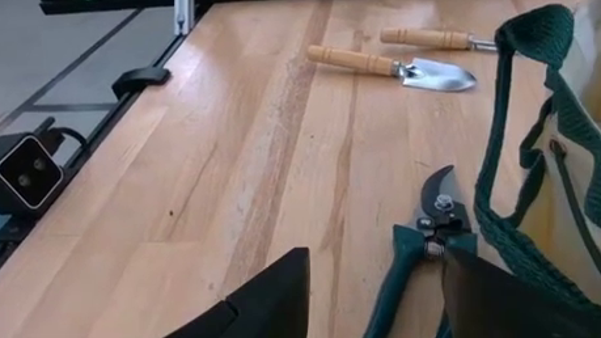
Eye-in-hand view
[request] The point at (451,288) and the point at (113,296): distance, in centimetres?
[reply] approx. 23.6 cm
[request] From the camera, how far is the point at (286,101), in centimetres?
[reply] approx. 41.9 cm
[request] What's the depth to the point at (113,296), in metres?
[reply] approx. 0.270 m
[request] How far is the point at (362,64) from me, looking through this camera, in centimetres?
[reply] approx. 43.3 cm
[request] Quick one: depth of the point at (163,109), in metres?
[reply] approx. 0.442 m
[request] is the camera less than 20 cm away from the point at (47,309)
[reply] no
